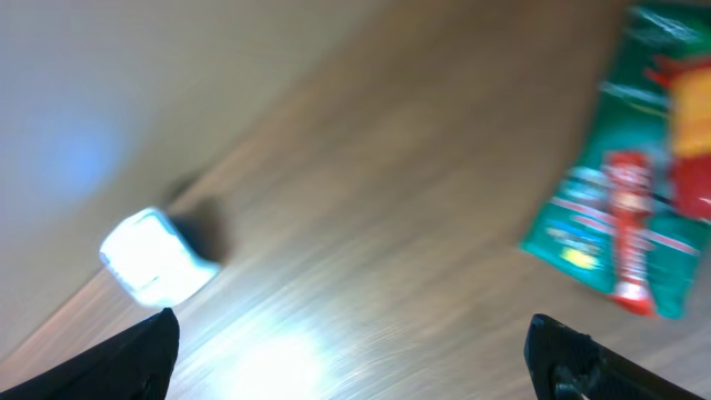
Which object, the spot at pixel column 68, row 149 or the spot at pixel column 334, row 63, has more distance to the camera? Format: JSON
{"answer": "spot at pixel column 334, row 63"}
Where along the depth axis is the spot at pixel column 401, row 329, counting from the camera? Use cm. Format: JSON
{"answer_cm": 42.9}
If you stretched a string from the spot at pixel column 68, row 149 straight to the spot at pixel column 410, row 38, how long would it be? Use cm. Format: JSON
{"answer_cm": 45.5}
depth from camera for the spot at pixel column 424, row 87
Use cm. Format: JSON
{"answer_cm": 47.6}
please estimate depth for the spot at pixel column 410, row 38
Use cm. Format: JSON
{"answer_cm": 49.7}
